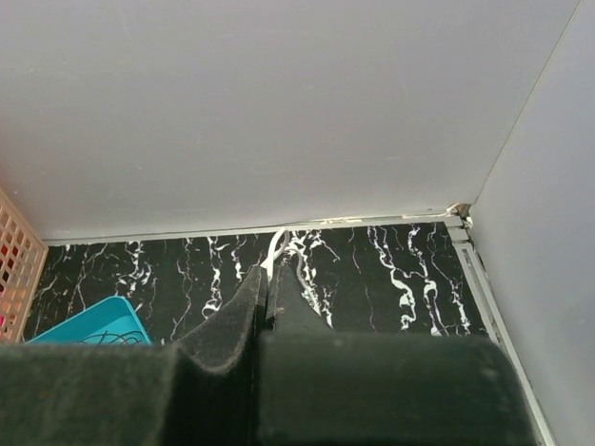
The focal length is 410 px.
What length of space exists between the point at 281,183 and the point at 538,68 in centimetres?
37.1

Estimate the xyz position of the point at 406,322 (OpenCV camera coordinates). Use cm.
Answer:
(15.2, 14.0, 57.8)

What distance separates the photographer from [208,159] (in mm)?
586

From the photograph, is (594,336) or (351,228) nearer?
(594,336)

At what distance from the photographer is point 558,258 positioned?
0.495 metres

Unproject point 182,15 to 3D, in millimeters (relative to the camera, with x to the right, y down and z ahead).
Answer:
(-123, -222, 439)

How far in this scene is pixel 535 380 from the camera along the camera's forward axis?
0.546 m

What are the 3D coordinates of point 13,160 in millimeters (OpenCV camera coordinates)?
(-388, -86, 555)

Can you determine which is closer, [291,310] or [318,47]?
[291,310]

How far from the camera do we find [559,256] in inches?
19.48

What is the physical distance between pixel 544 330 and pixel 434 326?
13.3 centimetres

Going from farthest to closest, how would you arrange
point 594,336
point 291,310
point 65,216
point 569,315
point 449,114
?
1. point 65,216
2. point 449,114
3. point 569,315
4. point 594,336
5. point 291,310

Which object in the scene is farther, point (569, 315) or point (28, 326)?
point (28, 326)

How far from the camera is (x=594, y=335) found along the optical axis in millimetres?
442

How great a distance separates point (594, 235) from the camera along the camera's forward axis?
0.438 meters

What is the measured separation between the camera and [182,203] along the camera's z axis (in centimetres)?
64.7

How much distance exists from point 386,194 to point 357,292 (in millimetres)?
172

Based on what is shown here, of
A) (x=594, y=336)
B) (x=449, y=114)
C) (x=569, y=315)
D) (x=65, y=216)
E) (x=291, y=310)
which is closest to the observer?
(x=291, y=310)

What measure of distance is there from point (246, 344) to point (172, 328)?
1.746ft

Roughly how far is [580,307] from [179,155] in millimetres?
531

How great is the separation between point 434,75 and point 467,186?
0.756 ft

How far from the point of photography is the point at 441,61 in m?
0.504

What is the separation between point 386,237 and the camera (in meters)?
0.672
